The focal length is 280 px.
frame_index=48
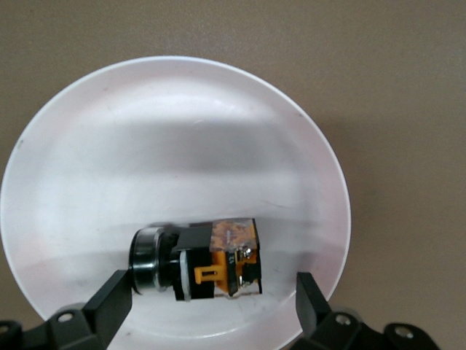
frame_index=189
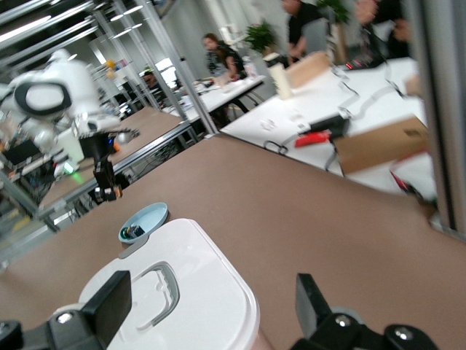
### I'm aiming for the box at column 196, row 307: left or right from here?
left

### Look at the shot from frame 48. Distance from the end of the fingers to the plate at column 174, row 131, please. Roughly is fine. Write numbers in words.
nine centimetres

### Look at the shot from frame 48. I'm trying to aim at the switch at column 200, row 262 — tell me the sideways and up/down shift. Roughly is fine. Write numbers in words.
one centimetre left, two centimetres up

